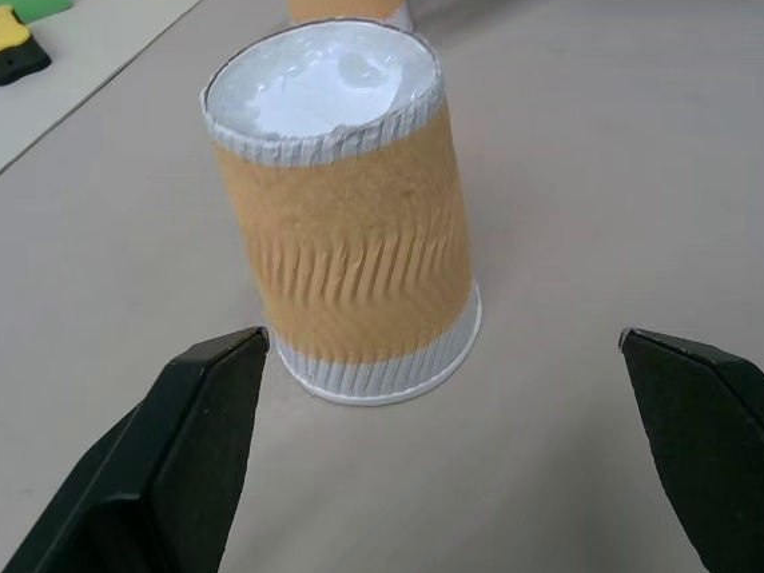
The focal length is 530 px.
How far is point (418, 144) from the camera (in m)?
0.12
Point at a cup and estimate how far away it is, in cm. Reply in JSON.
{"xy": [326, 116], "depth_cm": 11.7}
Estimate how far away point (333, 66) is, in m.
0.12
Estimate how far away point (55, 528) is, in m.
0.06
